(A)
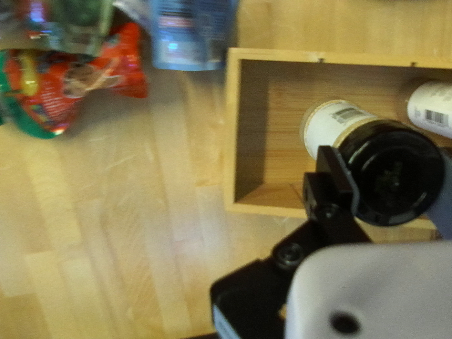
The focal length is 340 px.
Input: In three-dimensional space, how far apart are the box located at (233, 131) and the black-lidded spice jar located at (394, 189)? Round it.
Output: 0.14m
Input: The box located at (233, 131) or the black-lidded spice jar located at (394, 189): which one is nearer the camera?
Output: the black-lidded spice jar
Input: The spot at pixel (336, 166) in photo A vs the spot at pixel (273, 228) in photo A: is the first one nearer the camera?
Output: yes
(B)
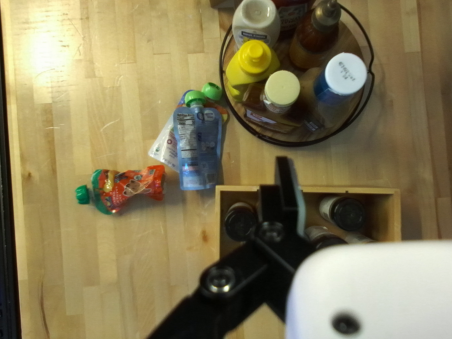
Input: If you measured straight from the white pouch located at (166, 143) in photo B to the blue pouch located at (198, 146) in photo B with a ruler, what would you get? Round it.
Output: 0.05m
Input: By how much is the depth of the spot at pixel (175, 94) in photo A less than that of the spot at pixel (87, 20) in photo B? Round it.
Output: 0.27m
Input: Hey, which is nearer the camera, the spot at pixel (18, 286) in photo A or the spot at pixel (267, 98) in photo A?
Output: the spot at pixel (267, 98) in photo A
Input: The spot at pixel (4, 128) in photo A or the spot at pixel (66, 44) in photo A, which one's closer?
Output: the spot at pixel (66, 44) in photo A
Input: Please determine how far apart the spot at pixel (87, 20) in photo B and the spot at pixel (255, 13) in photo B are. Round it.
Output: 0.32m
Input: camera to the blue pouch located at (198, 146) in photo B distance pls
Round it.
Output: 0.53m
